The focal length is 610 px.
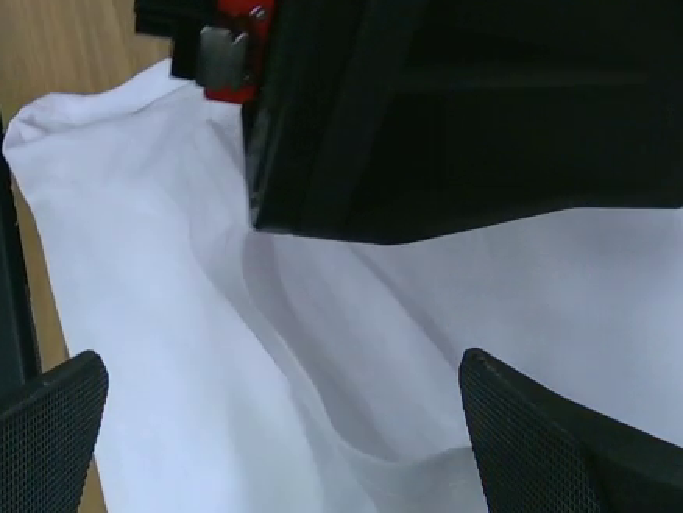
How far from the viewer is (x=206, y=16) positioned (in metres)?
0.09

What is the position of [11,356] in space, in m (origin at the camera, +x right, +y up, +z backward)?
(-0.152, -0.046, -0.271)

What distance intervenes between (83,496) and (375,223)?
223 millimetres

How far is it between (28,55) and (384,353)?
0.732ft

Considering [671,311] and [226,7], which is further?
[671,311]

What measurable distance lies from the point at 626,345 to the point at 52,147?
0.737 ft

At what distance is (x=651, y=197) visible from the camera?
0.11m

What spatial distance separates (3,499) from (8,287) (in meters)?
0.21

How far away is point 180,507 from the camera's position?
0.731 ft

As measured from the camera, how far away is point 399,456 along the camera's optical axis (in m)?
0.19

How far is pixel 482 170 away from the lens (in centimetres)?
9.3

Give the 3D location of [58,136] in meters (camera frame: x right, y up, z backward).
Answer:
(-0.117, 0.050, -0.247)

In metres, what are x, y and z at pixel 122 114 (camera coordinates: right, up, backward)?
(-0.092, 0.059, -0.253)

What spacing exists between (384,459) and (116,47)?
200 mm

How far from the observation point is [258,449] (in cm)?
21.1

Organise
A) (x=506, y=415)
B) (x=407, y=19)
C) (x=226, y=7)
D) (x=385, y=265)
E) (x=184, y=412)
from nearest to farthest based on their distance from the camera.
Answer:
1. (x=407, y=19)
2. (x=226, y=7)
3. (x=506, y=415)
4. (x=385, y=265)
5. (x=184, y=412)

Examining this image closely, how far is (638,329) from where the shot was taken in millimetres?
167

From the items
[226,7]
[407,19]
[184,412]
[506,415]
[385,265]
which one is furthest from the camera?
[184,412]

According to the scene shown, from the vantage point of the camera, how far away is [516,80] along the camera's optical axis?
0.08 meters

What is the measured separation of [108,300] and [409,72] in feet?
0.67

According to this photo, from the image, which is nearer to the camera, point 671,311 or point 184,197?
point 671,311

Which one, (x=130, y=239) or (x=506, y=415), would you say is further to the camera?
(x=130, y=239)

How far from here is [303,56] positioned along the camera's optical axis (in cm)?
6.6
